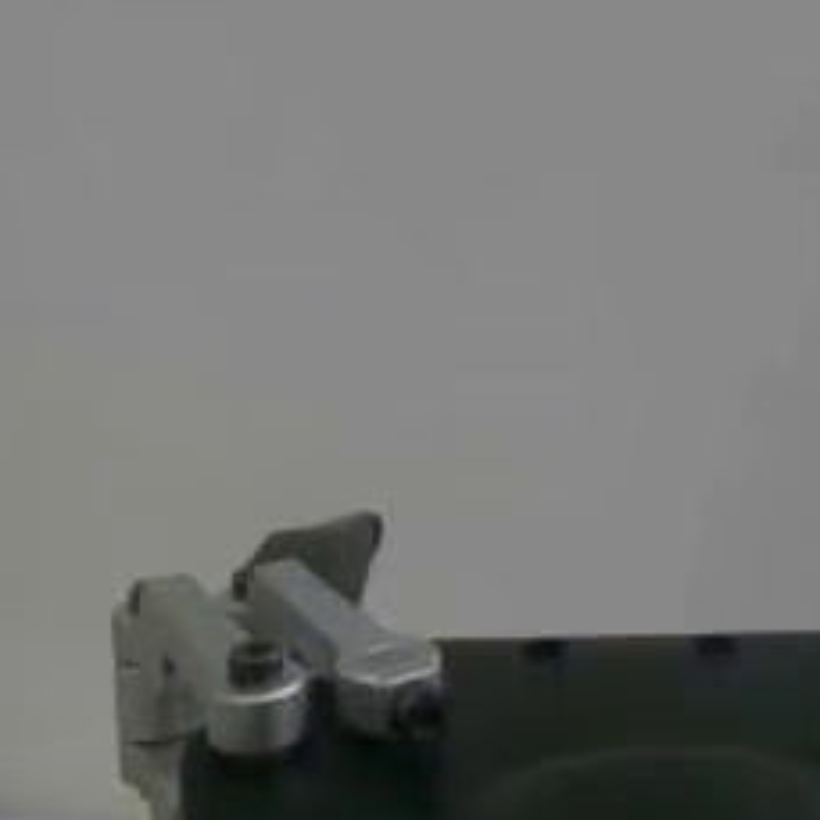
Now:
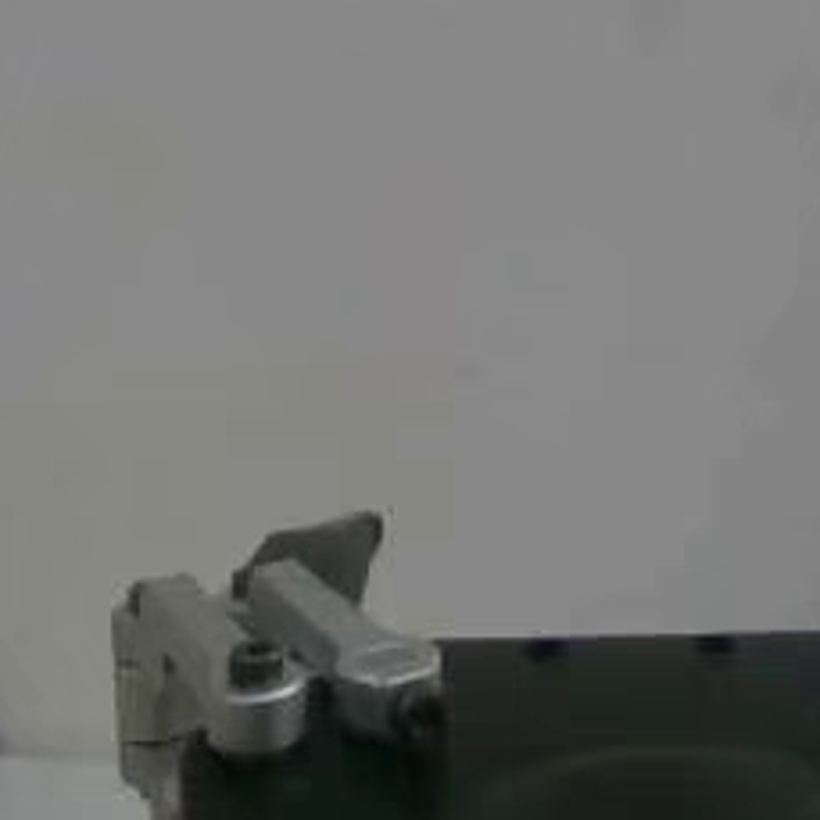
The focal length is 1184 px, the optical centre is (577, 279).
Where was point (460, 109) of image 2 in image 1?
[444, 158]
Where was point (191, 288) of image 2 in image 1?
[174, 341]
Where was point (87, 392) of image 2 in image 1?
[70, 447]
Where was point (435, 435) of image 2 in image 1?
[421, 487]
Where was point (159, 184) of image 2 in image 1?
[141, 237]
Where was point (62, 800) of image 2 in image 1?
out of view
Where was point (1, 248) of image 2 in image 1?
out of view
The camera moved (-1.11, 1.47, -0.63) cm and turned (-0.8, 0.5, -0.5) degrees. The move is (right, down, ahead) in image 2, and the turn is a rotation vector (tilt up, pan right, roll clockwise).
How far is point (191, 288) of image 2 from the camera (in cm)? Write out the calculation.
Match in image 1: (174, 341)
Lens distortion: small
With the camera's turn undone = (174, 341) rotated by (0.8, -0.5, 0.5) degrees = (162, 321)
Disparity in y = 321 − 288 = 33 px
Pixels from centre = 321 − 279 = 42 px
Depth = (focal length × move down − pixels from centre × move ahead) / disparity = (1184 × 1.47 − 42 × (-0.63)) / 33 = (1740.48 − (-26.46)) / 33 = 1766.94 / 33 = 53.5 cm
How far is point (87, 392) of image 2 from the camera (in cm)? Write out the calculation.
Match in image 1: (70, 447)
Lens distortion: small
With the camera's turn undone = (70, 447) rotated by (0.8, -0.5, 0.5) degrees = (57, 426)
Disparity in y = 426 − 392 = 34 px
Pixels from centre = 426 − 279 = 147 px
Depth = (focal length × move down − pixels from centre × move ahead) / disparity = (1184 × 1.47 − 147 × (-0.63)) / 34 = (1740.48 − (-92.61)) / 34 = 1833.09 / 34 = 53.9 cm
